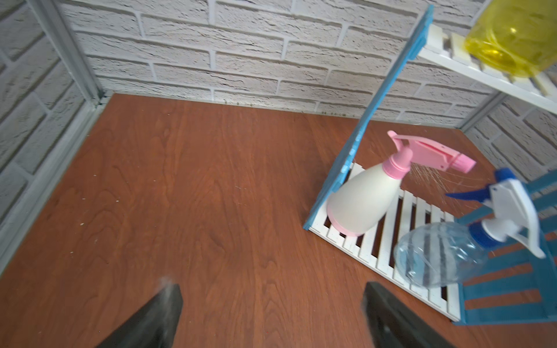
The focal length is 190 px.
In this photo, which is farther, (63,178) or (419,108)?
(419,108)

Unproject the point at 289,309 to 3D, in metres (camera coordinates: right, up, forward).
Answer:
(0.024, -0.184, 0.296)

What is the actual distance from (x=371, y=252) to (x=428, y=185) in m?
0.280

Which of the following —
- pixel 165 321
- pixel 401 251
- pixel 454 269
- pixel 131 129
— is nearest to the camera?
pixel 165 321

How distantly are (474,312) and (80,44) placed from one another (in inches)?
35.76

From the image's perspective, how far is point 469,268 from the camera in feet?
0.897

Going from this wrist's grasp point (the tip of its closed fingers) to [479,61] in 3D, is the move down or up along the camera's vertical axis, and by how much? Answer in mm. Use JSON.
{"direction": "up", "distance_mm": 172}

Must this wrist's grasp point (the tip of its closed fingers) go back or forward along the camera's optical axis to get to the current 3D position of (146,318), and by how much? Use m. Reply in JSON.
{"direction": "back", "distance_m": 0.025}

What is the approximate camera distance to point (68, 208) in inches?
12.60

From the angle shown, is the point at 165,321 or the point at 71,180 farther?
the point at 71,180

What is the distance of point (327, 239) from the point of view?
358 millimetres

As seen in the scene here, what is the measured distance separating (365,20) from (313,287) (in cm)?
54.9

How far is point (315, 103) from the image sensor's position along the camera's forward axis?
0.608 metres

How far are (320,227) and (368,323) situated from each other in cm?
27.5

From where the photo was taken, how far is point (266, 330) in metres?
0.277

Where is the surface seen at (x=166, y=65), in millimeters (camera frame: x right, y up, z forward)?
(-273, 272, 496)

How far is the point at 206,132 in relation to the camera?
46.7cm

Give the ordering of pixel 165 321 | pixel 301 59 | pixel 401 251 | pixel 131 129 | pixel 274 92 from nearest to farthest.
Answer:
pixel 165 321 < pixel 401 251 < pixel 131 129 < pixel 301 59 < pixel 274 92

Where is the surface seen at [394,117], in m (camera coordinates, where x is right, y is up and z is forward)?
(0.418, 0.202, 0.676)

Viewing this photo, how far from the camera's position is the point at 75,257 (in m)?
0.285

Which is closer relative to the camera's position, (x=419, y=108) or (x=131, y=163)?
(x=131, y=163)

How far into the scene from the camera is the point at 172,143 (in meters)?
0.432

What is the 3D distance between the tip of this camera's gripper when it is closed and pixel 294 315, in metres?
0.244

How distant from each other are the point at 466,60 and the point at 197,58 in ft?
1.686

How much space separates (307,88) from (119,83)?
510 millimetres

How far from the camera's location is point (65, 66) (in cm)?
42.0

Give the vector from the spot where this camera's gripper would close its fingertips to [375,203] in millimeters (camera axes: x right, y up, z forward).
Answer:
(157, 16, 206)
